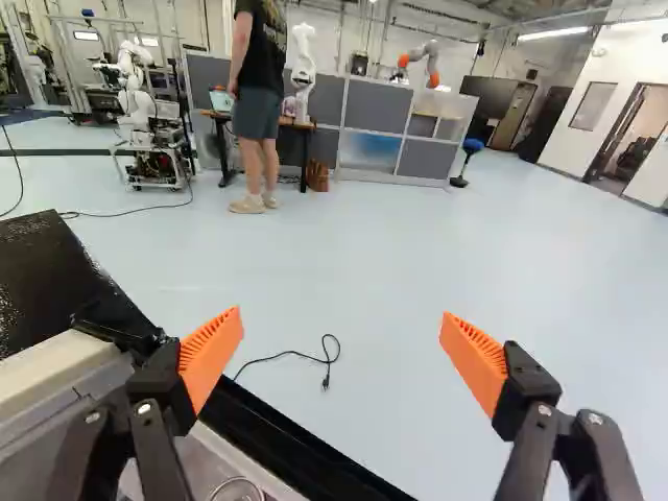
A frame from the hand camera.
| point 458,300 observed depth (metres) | 1.68 |
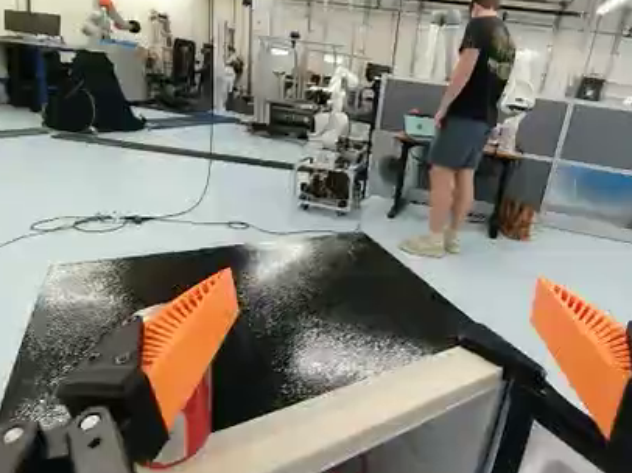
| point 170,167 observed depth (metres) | 4.17 |
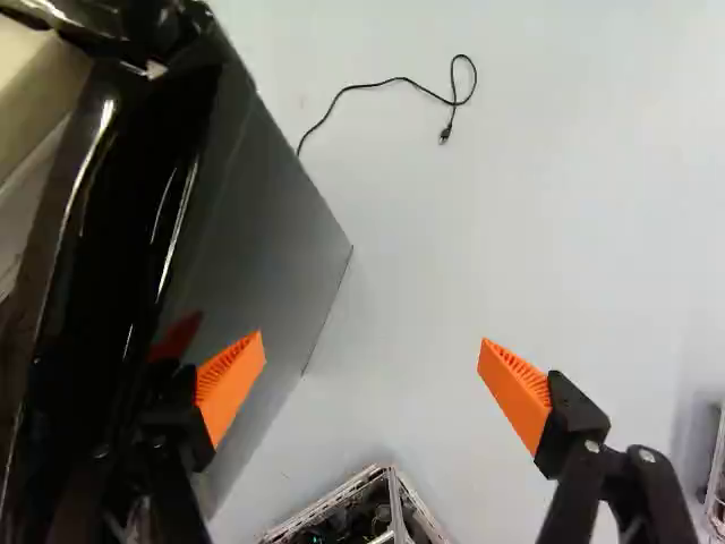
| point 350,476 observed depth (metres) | 0.92 |
